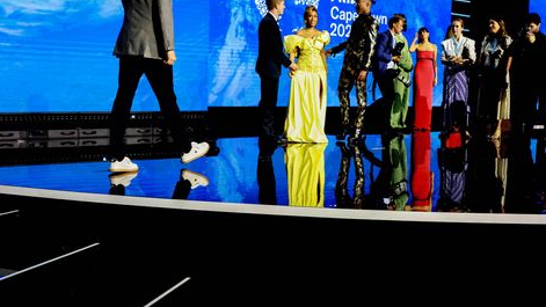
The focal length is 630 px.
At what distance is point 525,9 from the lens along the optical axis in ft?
38.0

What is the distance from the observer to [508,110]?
8.51 m

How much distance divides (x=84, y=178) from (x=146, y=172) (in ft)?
1.57

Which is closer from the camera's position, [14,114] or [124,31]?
[124,31]

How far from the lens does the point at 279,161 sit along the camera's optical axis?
15.6ft

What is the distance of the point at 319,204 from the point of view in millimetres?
2749

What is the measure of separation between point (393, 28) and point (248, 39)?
1.87m

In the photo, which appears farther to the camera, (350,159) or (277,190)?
(350,159)

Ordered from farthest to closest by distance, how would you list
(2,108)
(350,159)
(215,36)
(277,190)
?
(215,36) > (2,108) > (350,159) > (277,190)

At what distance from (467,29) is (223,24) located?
5.49 m

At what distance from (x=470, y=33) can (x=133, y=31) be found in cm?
886

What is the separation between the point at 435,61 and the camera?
8802 mm

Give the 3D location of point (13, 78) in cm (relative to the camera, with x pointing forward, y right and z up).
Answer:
(629, -252, 74)

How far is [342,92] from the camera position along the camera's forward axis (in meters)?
6.69

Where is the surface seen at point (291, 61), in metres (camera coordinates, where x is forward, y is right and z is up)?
(6.32, 0.19, 0.92)

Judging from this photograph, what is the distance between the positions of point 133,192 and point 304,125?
12.1ft

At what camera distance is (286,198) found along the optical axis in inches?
115

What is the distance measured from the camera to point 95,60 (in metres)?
6.82

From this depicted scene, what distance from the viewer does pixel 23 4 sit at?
6287 millimetres

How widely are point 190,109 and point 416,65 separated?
3.38m

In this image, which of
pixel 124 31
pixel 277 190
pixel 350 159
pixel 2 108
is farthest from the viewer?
pixel 2 108

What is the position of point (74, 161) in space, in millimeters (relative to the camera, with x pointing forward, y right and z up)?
(4891, -1490, -57)

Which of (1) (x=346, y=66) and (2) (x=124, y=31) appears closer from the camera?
(2) (x=124, y=31)
